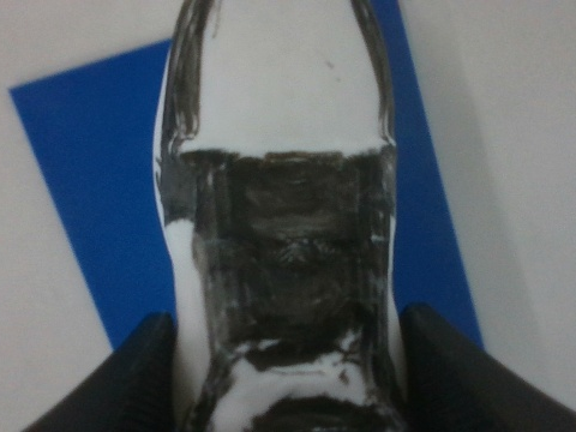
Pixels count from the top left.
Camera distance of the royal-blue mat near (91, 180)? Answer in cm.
Close to 14 centimeters.
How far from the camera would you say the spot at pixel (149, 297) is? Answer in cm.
About 14 centimeters from the camera.
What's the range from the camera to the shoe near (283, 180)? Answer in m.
Maybe 0.10 meters.
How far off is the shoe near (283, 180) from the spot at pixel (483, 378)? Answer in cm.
Estimated: 5 centimeters.
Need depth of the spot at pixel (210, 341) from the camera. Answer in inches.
Somewhere near 4 inches.
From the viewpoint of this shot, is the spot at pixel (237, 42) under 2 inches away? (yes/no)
no
